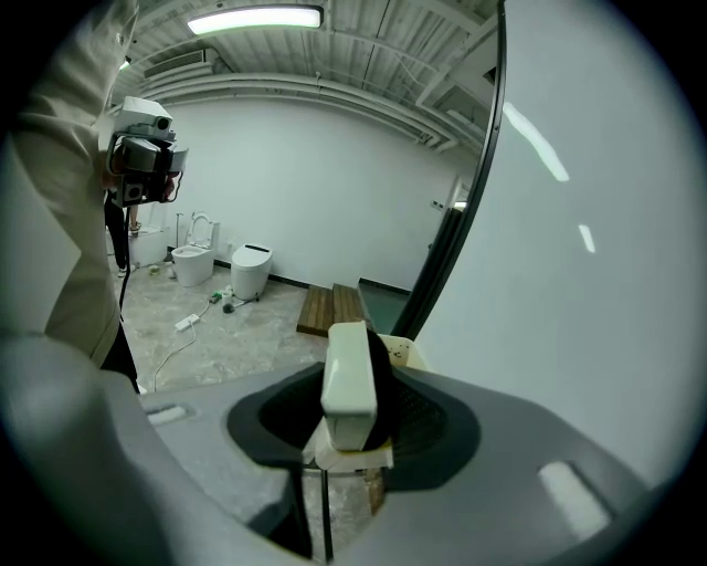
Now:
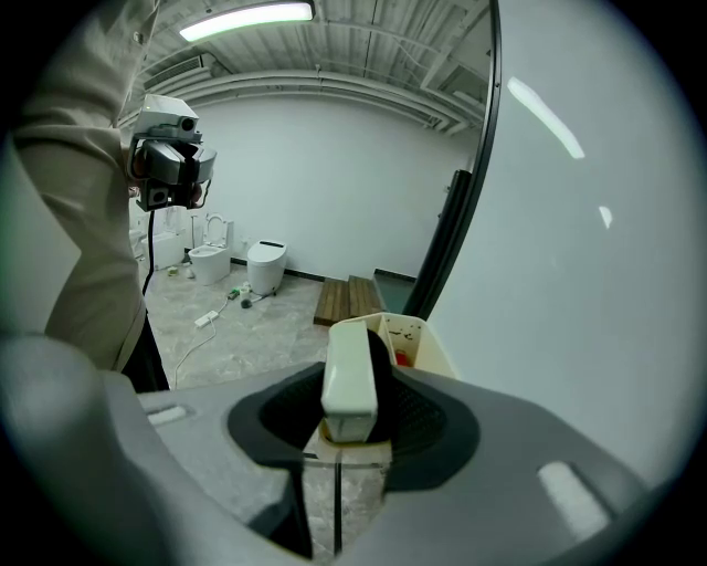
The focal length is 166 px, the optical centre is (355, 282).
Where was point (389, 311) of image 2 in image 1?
[373, 322]
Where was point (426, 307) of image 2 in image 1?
[416, 325]
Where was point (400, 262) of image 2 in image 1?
[384, 272]
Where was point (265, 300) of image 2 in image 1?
[248, 305]
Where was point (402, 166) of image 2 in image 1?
[391, 179]
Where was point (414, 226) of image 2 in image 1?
[400, 237]
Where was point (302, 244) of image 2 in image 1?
[286, 250]
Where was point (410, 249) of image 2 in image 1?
[394, 260]
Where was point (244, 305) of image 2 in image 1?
[226, 310]
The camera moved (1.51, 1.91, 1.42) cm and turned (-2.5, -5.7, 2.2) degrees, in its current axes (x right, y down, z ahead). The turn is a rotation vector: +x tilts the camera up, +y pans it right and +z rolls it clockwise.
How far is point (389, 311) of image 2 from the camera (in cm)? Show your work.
Same point in image 1: (373, 322)
Lens distortion: small
Without the rotation = (373, 322) rotated by (2.5, 5.7, -2.2) degrees = (391, 314)
Parallax in y = 314 - 311 = 3 px, too small to triangulate
Depth by eye ≈ 157.4 cm
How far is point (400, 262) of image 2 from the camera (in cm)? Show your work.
Same point in image 1: (384, 272)
Lens distortion: small
Without the rotation = (384, 272) rotated by (2.5, 5.7, -2.2) degrees = (401, 263)
Parallax in x = 401 - 400 = 1 px, too small to triangulate
Depth by eye ≈ 239.7 cm
